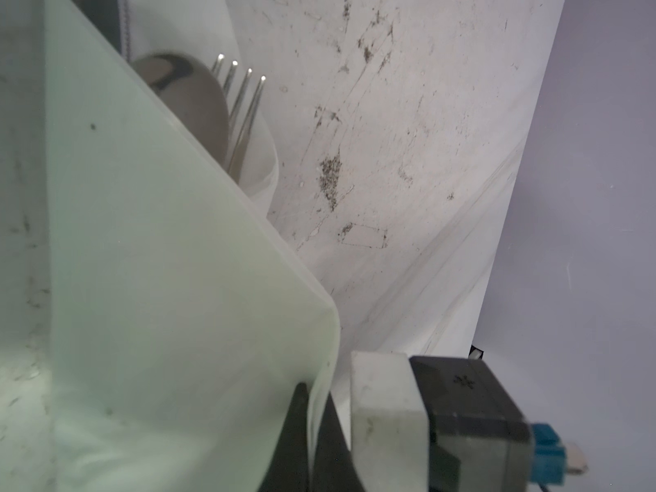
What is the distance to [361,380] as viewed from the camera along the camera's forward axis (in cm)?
8.7

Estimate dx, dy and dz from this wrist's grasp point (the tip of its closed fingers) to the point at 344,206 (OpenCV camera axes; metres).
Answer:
(0.015, -0.072, 0.067)

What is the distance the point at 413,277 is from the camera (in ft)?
0.825

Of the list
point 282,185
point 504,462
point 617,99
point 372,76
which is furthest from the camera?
point 617,99

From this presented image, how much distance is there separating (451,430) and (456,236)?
9.80 inches

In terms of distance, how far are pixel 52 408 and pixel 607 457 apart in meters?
0.679

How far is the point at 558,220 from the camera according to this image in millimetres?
415

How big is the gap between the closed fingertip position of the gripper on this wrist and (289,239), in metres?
0.071

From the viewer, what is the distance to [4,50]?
0.201 feet

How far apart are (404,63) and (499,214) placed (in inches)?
11.22

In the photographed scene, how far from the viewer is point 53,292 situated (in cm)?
7.9

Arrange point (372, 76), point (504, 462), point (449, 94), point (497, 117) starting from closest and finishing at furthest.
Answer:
point (504, 462)
point (372, 76)
point (449, 94)
point (497, 117)

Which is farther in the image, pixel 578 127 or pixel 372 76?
pixel 578 127

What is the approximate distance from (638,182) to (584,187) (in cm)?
4.7

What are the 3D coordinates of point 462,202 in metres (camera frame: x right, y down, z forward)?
(0.131, -0.041, 0.279)

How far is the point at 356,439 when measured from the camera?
7.5cm

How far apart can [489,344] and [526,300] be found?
110 mm

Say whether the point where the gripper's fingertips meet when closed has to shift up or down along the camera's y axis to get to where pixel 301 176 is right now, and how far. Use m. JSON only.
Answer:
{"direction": "up", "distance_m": 0.082}

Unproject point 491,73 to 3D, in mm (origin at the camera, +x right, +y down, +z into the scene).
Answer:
(140, -140, 244)

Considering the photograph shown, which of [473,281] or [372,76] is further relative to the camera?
[473,281]

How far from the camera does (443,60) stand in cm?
19.0

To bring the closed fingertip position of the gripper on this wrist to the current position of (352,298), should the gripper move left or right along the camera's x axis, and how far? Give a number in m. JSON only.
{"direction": "right", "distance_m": 0.022}

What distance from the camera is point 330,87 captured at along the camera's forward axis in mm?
132

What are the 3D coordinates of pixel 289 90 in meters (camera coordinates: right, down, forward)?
(-0.017, -0.062, 0.117)

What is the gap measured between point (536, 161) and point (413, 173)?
0.329m

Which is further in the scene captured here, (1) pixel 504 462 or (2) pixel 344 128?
(2) pixel 344 128

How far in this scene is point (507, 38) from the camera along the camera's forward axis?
0.247 metres
